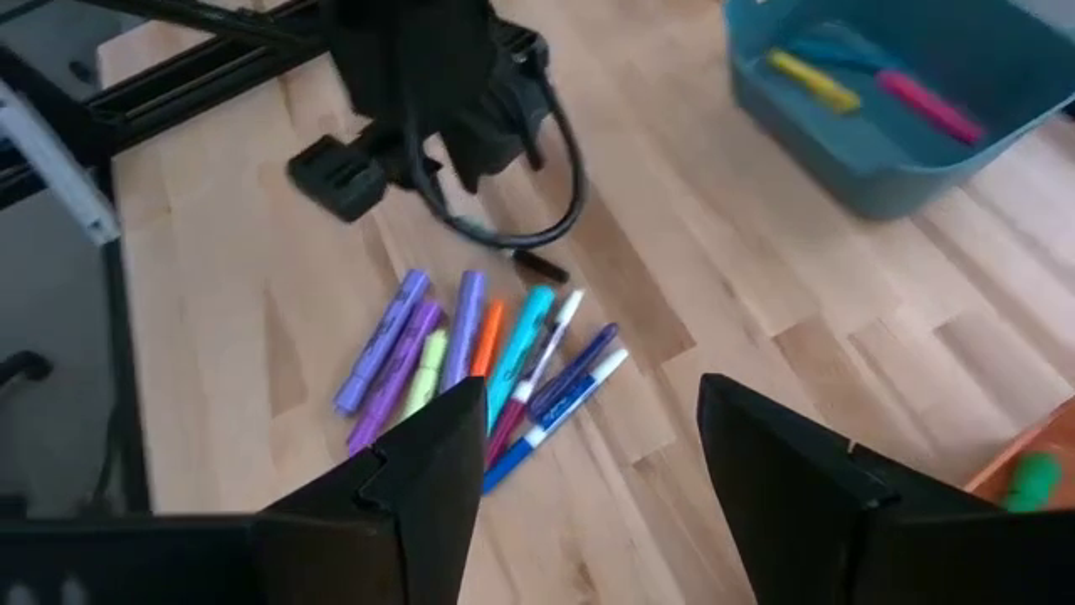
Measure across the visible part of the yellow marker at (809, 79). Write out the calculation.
Real size ≈ 8.7 cm
Opposite edges: (768, 52), (855, 109)
Size in the image = sqrt((855 - 768)^2 + (109 - 52)^2) = 104 px
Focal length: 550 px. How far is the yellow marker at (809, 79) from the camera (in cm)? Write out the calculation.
Depth = focal length * real size / size in the image = 550 * 8.7 / 104 = 46.0 cm
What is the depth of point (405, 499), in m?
0.06
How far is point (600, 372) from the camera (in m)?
0.37
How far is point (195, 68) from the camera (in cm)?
56.7
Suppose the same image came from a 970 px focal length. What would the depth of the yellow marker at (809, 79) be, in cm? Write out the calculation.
Depth = focal length * real size / size in the image = 970 * 8.7 / 104 = 81.1 cm
